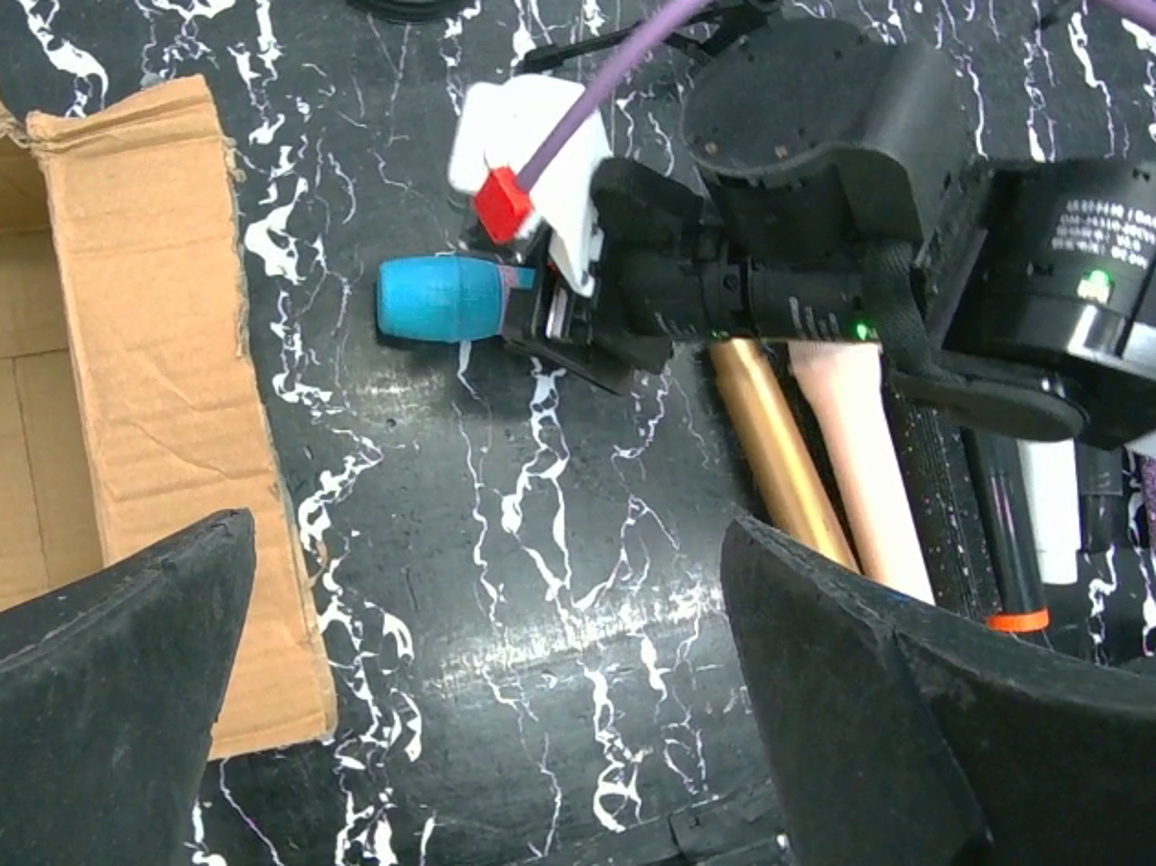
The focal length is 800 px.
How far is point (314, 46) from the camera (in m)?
0.438
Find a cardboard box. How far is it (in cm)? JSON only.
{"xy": [0, 422], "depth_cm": 39.2}
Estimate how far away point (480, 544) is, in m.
0.433
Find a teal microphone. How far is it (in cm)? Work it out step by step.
Location: (444, 293)
Edge pixels: (457, 257), (457, 341)
Apparent span = 341 - 257 = 84 px
Real span ≈ 4.2 cm
Distance = focal length · real span / apparent span = 800 · 4.2 / 84 = 40.0 cm
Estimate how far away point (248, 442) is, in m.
0.274
